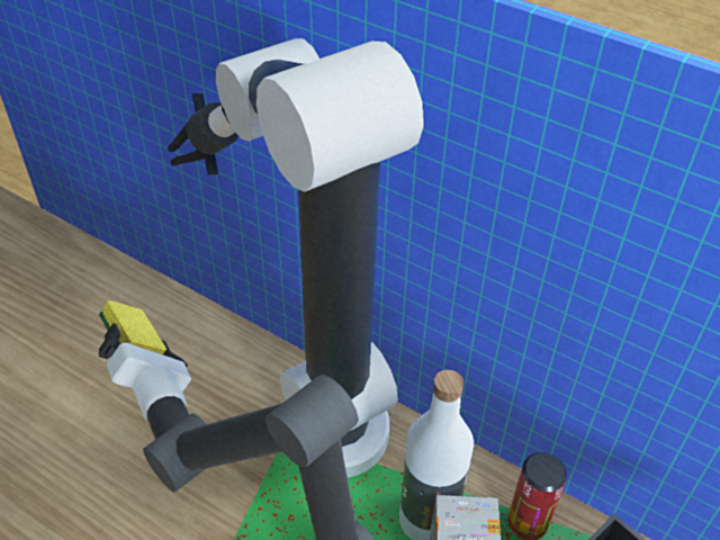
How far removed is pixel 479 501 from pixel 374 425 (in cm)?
22.8

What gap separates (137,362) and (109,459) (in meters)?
0.248

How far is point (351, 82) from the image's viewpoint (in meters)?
0.739

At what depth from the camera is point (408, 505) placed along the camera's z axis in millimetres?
1036

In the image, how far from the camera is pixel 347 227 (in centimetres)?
83.8

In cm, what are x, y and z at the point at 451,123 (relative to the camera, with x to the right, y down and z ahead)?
(12.7, -20.4, 117.6)

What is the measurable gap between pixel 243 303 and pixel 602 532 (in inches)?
39.26

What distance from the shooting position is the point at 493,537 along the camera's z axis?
943 mm

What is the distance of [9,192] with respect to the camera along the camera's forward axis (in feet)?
5.024

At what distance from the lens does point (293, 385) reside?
1072mm

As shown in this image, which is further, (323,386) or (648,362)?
(648,362)

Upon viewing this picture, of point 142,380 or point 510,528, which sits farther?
point 510,528

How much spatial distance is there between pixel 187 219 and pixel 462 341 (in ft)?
2.092

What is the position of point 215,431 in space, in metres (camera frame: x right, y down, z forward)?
(-0.144, 0.161, 0.843)

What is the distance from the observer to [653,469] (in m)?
1.395

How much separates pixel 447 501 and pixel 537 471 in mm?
117

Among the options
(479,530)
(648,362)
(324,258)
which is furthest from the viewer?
(648,362)

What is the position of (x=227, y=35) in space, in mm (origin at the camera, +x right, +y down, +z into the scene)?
(-206, -366, 1323)

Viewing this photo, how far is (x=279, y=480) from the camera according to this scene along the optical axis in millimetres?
1140

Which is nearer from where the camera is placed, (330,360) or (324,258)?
(324,258)

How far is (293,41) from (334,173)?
447 millimetres

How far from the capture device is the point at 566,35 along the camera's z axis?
3.259 feet

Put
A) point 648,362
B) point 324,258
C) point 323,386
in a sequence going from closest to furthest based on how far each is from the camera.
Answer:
point 323,386, point 324,258, point 648,362
